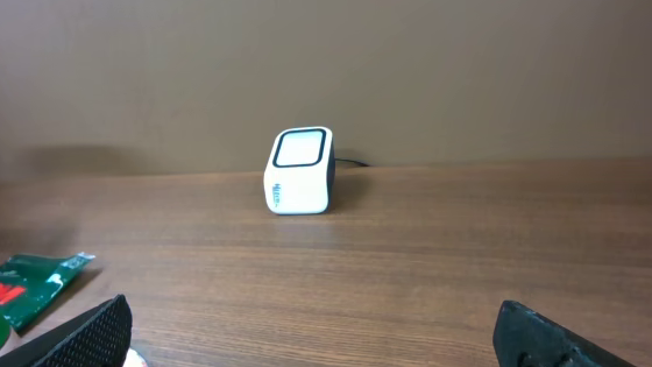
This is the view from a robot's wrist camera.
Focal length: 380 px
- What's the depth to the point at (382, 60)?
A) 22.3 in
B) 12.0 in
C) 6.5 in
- A
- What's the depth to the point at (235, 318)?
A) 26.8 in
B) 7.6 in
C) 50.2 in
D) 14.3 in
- D
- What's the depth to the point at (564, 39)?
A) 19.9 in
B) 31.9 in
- A
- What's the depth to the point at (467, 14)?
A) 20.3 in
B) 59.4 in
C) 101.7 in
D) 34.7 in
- A
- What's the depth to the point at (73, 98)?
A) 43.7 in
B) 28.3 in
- B
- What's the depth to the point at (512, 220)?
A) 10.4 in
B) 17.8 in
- B
